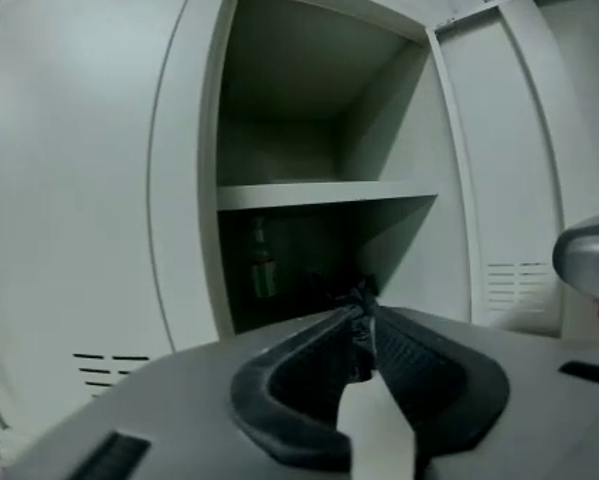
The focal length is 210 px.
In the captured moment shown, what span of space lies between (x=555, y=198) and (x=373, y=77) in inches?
14.03

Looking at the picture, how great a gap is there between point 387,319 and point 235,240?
43.4 centimetres

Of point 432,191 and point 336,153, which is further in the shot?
point 336,153

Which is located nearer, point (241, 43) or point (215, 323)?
point (215, 323)

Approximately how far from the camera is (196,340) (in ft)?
0.437

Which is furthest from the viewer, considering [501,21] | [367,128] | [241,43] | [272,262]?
[272,262]

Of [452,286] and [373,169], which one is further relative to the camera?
[373,169]

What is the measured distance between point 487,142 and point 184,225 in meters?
0.283

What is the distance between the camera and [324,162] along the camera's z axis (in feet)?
1.808

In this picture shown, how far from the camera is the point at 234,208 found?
0.179 m

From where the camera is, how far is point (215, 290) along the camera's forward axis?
14.4 cm

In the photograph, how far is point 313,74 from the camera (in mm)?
298

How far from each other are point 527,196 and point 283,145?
1.702 feet

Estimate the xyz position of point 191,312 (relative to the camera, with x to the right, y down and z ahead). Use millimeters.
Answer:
(-66, 45, 132)

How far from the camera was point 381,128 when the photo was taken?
323 millimetres

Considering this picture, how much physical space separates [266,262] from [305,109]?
0.360m

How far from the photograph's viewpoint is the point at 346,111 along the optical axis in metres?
0.442

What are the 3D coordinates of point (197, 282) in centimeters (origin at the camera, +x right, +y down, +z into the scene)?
(-6.1, 2.6, 13.1)

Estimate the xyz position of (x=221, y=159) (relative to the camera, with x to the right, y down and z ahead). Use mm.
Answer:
(-193, -185, 494)

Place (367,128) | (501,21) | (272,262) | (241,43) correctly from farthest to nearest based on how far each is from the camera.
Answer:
(272,262) > (367,128) > (241,43) > (501,21)

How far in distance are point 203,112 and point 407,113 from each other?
27.8 centimetres

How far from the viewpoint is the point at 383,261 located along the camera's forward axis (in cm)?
38.8

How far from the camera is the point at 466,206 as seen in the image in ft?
0.615
